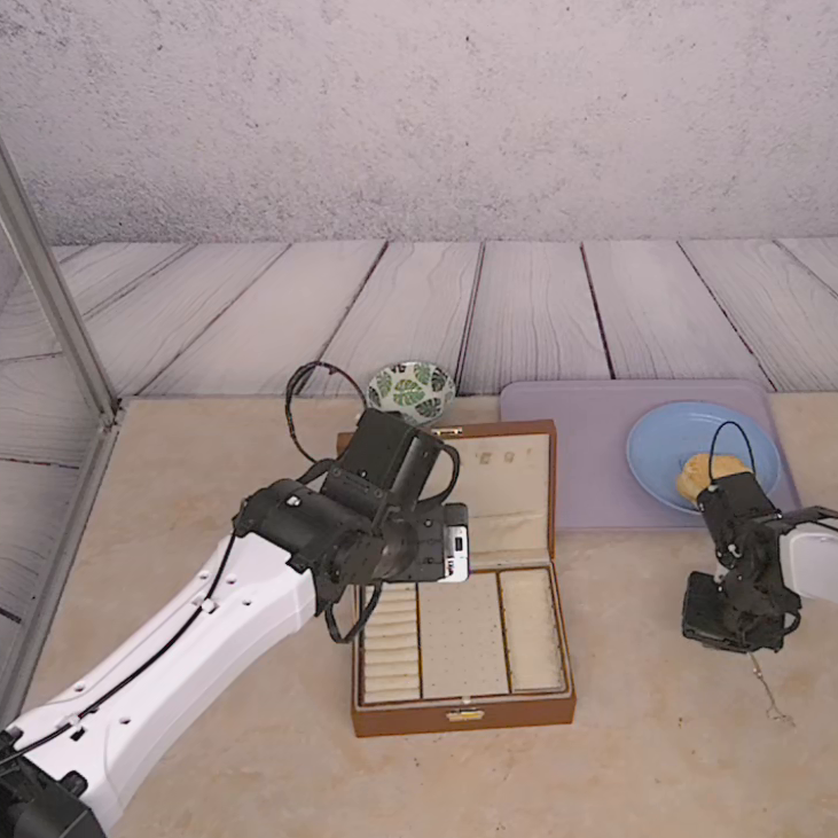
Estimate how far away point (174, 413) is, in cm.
125.0
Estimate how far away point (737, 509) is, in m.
0.82
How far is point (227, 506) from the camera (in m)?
1.13
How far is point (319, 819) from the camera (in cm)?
86.4
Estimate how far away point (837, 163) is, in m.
1.00
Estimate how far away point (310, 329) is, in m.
1.18
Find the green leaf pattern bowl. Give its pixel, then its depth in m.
(419, 390), 1.217 m
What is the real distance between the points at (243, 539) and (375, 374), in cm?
68.5
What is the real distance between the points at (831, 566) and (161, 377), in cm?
95.3
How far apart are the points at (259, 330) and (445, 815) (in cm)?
66.9
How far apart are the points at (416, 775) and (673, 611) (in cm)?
35.1
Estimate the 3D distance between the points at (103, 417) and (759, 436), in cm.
92.6
